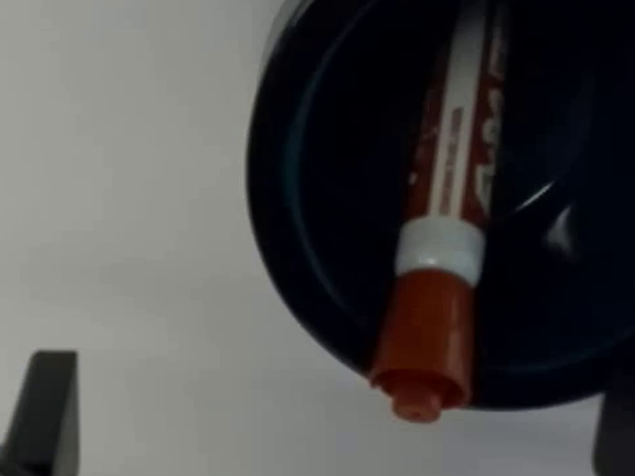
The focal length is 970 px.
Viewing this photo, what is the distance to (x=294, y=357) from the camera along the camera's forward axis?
302mm

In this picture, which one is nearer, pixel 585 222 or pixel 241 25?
pixel 585 222

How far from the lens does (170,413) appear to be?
30.5 cm

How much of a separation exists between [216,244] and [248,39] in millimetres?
60

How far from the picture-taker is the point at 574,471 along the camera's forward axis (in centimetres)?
32.1

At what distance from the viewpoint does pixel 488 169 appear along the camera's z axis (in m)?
0.213

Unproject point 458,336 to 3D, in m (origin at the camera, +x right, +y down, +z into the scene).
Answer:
(0.026, 0.019, 0.191)

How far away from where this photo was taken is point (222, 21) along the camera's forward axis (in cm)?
26.8

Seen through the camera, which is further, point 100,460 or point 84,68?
point 100,460

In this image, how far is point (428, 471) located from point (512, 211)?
0.094m

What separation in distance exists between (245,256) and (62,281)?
5.6 cm

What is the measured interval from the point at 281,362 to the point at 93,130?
0.302 ft

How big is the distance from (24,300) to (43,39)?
0.262 feet

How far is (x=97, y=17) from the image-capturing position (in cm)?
26.5

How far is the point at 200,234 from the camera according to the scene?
0.287 meters

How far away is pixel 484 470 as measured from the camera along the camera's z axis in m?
0.319

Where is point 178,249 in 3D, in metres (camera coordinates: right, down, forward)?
(-0.042, 0.003, 0.288)

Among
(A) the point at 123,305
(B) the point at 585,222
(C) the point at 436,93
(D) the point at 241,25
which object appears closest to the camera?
(C) the point at 436,93

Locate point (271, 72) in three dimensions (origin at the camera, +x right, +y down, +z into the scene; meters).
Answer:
(-0.009, -0.031, 0.183)

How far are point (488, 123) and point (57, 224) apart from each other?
0.132 meters

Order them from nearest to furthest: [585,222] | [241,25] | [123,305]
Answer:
[585,222] < [241,25] < [123,305]

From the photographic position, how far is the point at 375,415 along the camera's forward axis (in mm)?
311
